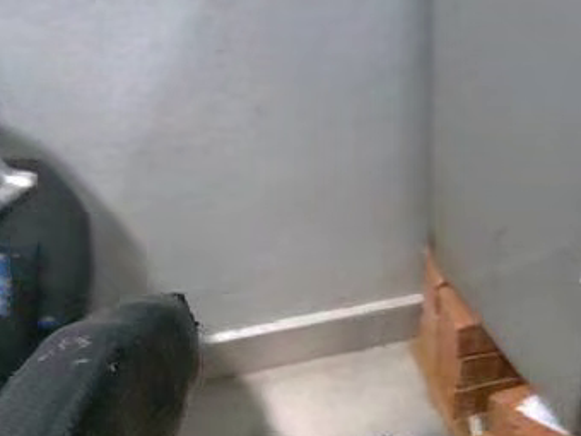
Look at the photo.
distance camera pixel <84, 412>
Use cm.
6.7
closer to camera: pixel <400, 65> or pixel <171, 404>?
pixel <171, 404>
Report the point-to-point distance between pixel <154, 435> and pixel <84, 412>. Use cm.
2.1
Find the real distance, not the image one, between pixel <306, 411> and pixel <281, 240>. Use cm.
27.1
